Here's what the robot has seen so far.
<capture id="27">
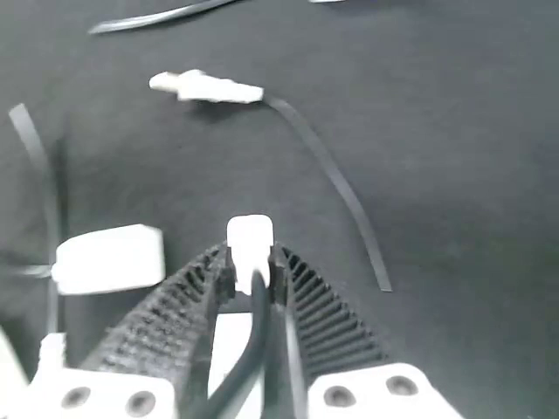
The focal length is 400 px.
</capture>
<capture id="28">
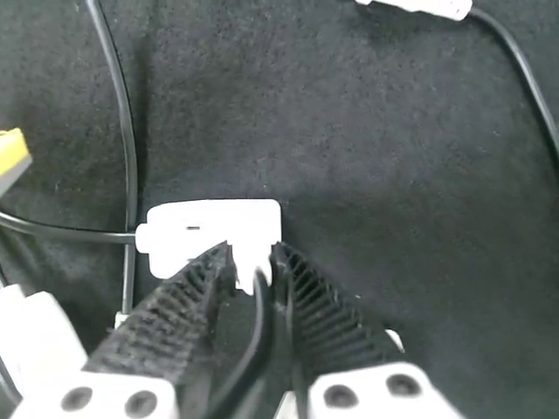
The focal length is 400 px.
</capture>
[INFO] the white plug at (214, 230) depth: 14.2 centimeters
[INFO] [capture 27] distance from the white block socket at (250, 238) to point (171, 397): 6.6 centimeters
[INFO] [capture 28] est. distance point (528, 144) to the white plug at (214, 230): 11.5 centimeters
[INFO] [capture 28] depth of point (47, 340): 15.4 centimeters
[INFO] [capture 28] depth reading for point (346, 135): 14.9 centimeters
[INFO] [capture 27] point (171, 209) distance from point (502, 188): 17.3 centimeters
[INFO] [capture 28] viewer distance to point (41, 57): 16.1 centimeters
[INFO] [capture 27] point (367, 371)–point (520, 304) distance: 14.9 centimeters
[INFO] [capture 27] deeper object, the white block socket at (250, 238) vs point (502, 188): Point (502, 188)
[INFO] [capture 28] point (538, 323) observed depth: 14.7 centimeters
